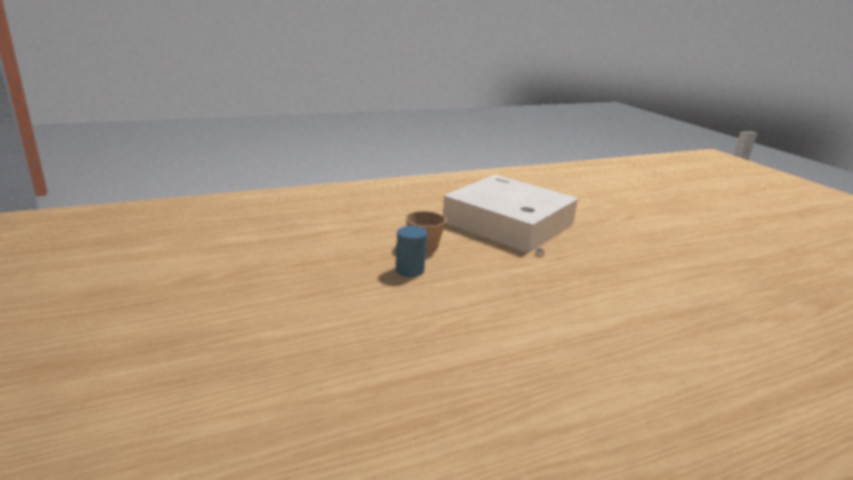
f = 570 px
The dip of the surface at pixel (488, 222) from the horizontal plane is 90 degrees.
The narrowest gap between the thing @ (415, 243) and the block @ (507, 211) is 136 mm.
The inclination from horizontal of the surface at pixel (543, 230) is 90 degrees.
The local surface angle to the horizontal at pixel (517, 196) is 0 degrees.
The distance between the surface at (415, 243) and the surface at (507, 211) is 182 mm.
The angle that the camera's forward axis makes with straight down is 65 degrees.
